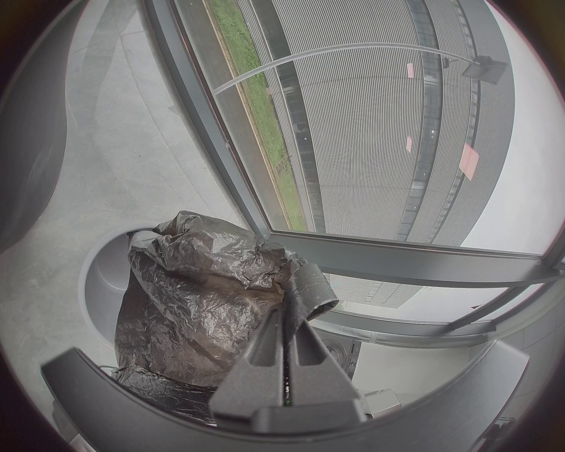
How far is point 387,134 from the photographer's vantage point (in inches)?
13.52

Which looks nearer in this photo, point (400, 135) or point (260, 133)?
point (400, 135)

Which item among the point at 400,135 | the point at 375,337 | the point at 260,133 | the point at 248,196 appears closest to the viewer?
the point at 400,135

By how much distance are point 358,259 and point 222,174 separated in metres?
0.663

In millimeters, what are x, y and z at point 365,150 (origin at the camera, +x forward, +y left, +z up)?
(407, -255, 238)

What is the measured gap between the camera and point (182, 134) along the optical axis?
1.269 feet

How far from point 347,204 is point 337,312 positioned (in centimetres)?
175.3

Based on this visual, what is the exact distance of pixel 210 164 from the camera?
50.8 centimetres

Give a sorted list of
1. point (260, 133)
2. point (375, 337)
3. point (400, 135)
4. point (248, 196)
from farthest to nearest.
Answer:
point (375, 337), point (248, 196), point (260, 133), point (400, 135)

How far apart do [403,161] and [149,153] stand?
0.746 meters

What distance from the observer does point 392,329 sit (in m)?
1.447

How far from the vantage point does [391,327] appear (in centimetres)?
146.6

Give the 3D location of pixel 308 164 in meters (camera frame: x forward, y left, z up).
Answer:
(0.523, -0.092, 0.227)

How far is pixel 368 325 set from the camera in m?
1.587

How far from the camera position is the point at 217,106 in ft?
1.383

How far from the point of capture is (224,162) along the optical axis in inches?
20.24

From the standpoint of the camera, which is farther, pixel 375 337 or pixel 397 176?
pixel 375 337

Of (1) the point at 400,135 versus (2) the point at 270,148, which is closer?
(1) the point at 400,135

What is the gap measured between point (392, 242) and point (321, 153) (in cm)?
50.6

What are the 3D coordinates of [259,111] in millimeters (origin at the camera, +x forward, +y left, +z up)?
(427, 76, 385)

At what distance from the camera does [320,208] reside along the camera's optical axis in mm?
651

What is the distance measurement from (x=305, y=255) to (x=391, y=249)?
1.334 feet

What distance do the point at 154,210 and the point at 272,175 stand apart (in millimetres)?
446
